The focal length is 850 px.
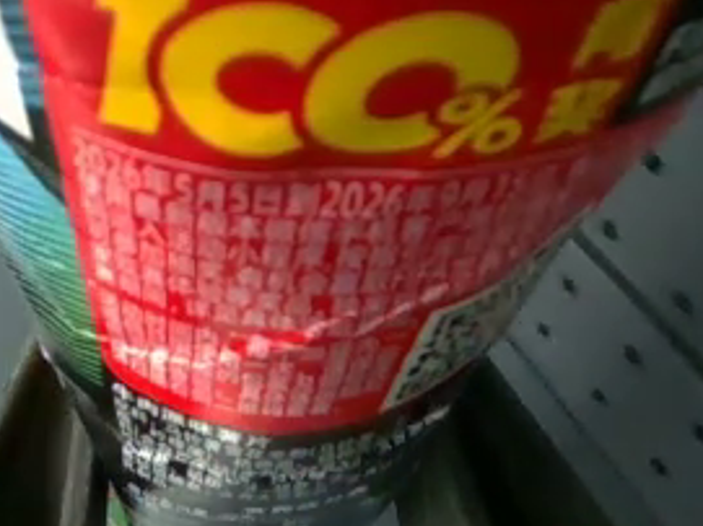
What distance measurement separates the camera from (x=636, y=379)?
254mm

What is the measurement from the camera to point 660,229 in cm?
22.4

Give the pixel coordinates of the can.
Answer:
[320,208]

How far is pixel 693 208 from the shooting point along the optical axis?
21.3 cm

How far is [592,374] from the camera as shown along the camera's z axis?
0.885 ft

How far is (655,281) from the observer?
233 millimetres

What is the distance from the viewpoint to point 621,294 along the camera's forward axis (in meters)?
0.25

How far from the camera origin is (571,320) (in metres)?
0.27

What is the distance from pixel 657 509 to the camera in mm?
271
